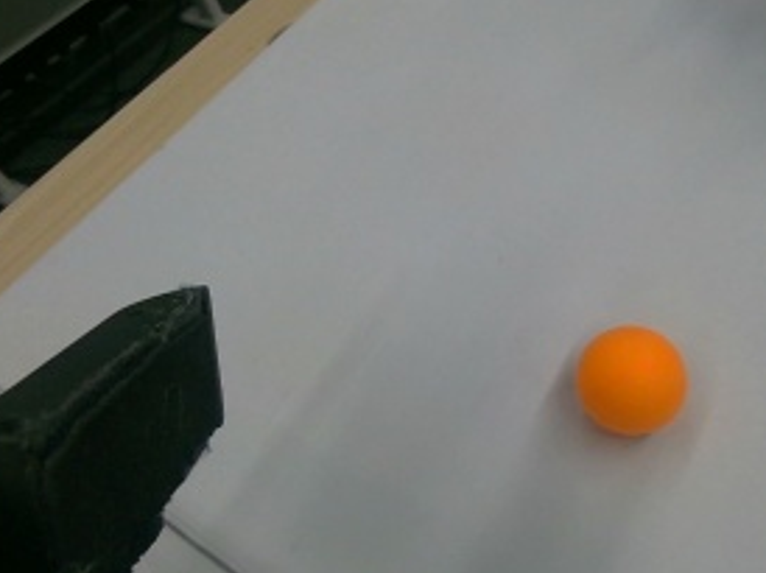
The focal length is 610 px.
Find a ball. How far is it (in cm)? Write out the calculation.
Location: (630, 381)
Edges: (583, 404), (680, 355)
Size in the image = √((680 − 583)² + (404 − 355)²) = 109 px
Real size ≈ 4.0 cm
Distance = focal length × real size / size in the image = 610 × 4.0 / 109 = 22.4 cm
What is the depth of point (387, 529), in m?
0.232
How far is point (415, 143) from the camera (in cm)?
35.6
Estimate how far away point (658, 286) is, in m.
0.275
